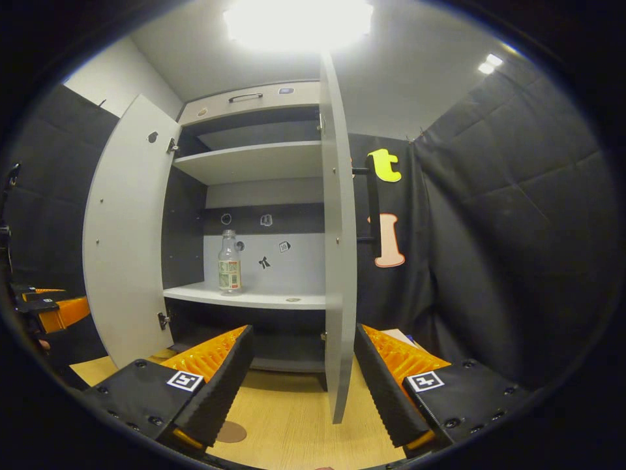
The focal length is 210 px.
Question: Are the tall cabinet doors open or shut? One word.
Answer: Open

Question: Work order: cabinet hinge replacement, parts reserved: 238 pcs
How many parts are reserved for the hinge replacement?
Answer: The work order reserves 238 pcs.

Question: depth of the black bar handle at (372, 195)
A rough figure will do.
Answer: 26 cm

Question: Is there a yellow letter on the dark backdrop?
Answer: Yes, a letter t

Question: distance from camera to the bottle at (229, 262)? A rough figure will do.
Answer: 51 cm

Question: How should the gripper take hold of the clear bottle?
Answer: Gently, around its body

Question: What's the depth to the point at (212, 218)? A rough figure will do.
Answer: 73 cm

